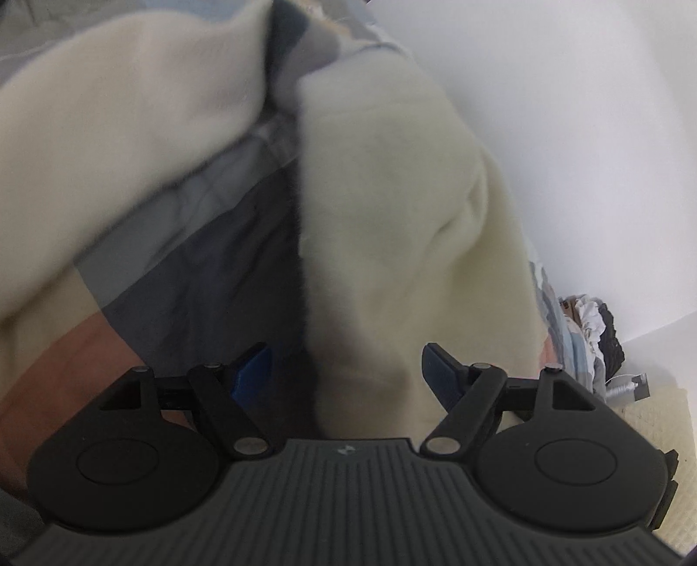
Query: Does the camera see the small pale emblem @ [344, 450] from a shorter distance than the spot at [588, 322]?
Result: Yes.
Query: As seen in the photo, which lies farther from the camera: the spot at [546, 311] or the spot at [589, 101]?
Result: spot at [589, 101]
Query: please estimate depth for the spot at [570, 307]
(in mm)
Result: 1345
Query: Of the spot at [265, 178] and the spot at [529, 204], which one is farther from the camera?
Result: spot at [529, 204]
